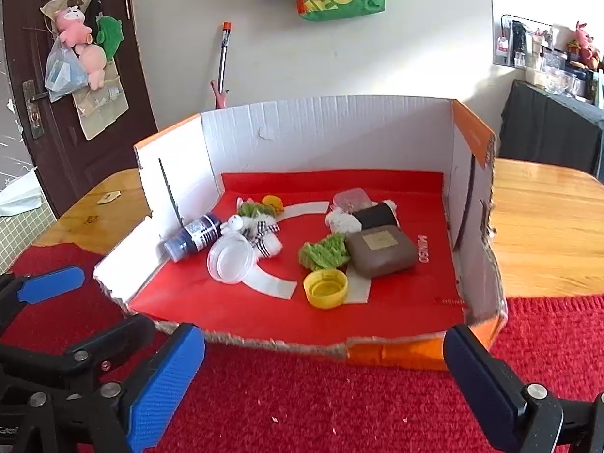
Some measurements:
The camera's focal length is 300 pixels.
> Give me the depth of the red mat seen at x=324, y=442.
It's 5.2 in away.
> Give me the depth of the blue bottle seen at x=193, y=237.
It's 10.1 in away.
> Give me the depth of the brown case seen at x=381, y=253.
It's 8.3 in away.
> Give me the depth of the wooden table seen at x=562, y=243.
It's 9.2 in away.
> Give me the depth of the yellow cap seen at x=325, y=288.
It's 8.4 in away.
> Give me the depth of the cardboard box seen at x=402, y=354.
It's 5.0 in away.
